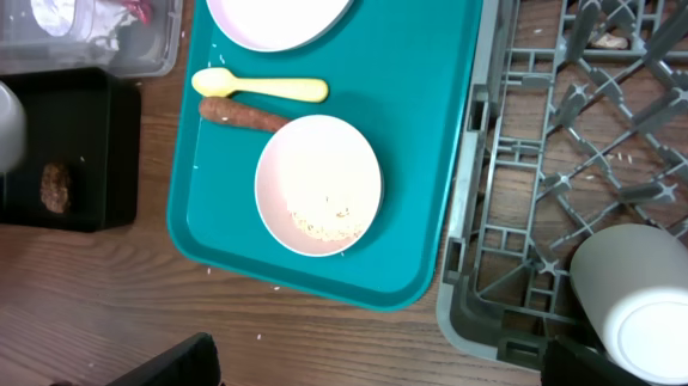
In the left-right direction, the rice bowl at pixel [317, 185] is displaced from the claw by 5.9 cm left.
The straight-line distance between the gripper tips and the spoon is 35.7 cm.
Measured sideways from the fingers, the position of the cup is 13.9 cm right.
Lining my fingers up with the teal tray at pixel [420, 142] takes a sideways move of 3.5 cm right.
The straight-line distance between the gripper tips and the rack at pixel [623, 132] is 29.4 cm.
The sideways and vertical offset from the gripper's axis to the carrot stick is 13.5 cm left and 0.2 cm up.
